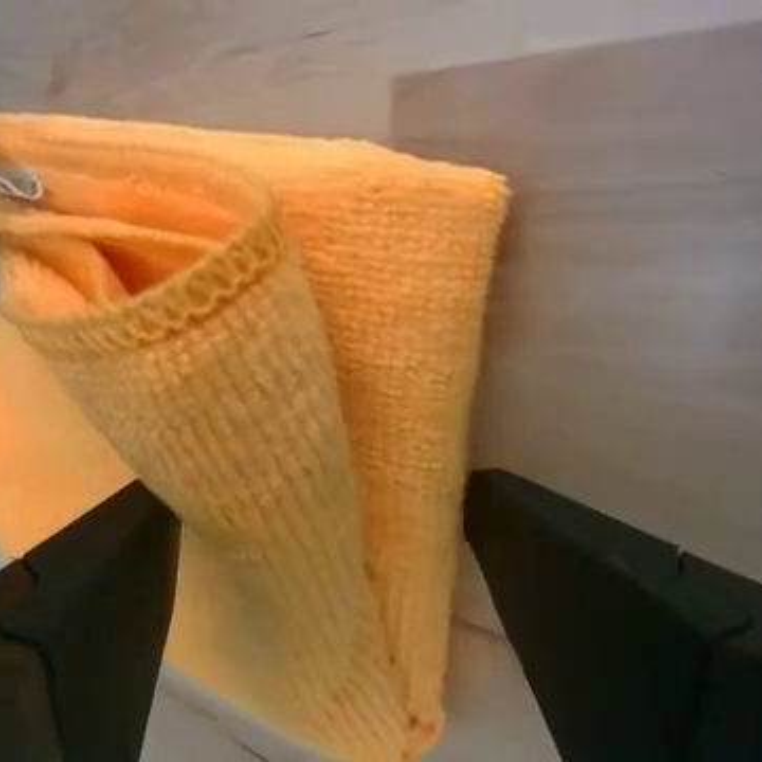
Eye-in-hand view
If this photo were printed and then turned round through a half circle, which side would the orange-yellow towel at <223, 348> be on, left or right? right
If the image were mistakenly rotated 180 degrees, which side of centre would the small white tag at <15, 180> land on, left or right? right
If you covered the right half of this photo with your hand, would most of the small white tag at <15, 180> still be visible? yes
